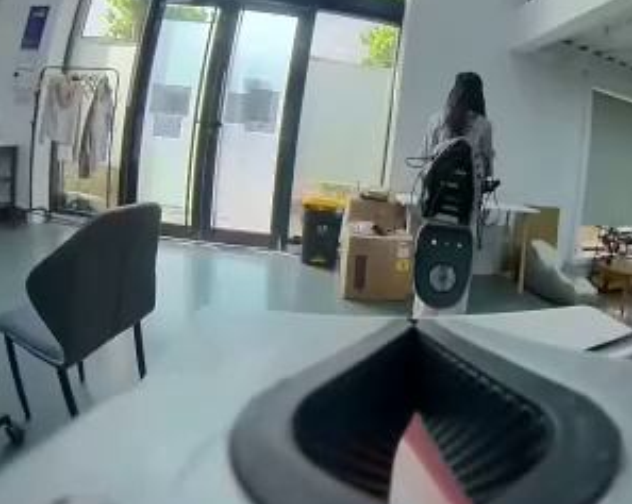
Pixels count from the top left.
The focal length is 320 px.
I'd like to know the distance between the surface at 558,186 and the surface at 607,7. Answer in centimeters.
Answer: Approx. 194.3 cm.
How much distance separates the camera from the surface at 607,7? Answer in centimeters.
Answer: Approx. 118.2 cm.
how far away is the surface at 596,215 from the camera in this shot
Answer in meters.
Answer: Approx. 2.854 m.
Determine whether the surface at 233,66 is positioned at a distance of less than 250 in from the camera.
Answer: Yes.
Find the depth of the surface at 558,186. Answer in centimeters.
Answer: Approx. 272.6 cm.
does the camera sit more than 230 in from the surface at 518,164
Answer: No.
